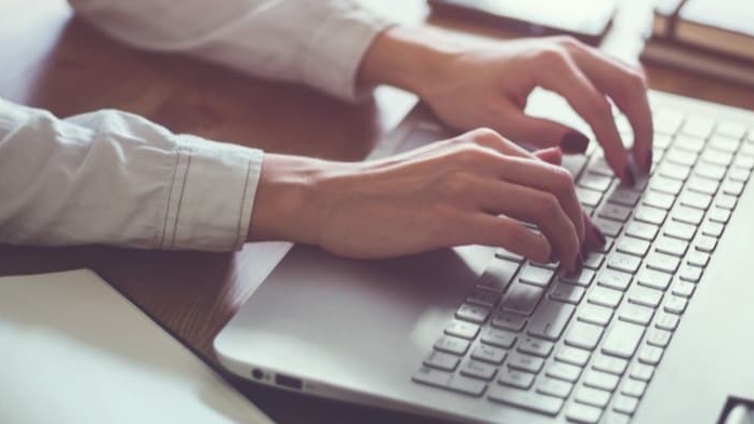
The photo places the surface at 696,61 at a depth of 4.9 feet.
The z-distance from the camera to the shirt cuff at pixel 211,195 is 4.2 feet.
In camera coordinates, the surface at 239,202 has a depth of 4.2 feet.
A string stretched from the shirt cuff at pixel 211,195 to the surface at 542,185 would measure 0.7 feet.
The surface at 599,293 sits 4.1 feet from the camera.
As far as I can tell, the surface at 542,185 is 4.1 feet from the camera.
